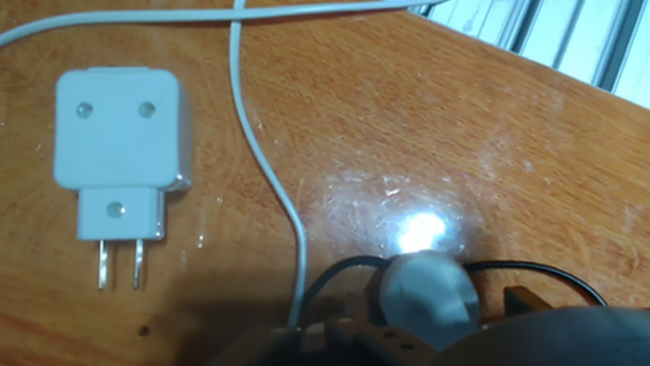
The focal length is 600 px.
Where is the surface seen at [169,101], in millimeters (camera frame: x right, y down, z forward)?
(-57, -30, 220)

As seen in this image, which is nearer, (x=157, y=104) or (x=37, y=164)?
(x=157, y=104)

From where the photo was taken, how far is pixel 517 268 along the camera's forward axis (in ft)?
0.847

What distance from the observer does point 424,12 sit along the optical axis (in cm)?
27.7

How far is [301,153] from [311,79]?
0.113 feet

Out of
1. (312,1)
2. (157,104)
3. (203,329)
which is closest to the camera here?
(157,104)

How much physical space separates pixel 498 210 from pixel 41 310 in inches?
7.75

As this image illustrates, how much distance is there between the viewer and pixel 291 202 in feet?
0.842

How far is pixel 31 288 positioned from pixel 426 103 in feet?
0.610

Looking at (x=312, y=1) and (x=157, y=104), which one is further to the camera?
(x=312, y=1)

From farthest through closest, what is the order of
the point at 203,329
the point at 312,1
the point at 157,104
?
the point at 312,1
the point at 203,329
the point at 157,104

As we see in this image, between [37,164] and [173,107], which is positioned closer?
[173,107]

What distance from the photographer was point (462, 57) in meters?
0.272

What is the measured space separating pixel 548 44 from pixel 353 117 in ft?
0.321

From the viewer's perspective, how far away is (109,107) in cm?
21.8

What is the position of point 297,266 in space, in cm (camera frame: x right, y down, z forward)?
(-1.2, 3.5, 25.5)

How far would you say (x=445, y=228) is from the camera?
261mm

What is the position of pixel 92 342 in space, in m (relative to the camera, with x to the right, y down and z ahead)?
(-0.095, 0.065, 0.252)

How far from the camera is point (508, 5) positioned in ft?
0.917

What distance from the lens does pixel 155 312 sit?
0.832ft

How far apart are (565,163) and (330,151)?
4.10 inches

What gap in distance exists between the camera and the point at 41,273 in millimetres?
255

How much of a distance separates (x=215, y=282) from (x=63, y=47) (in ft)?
0.408
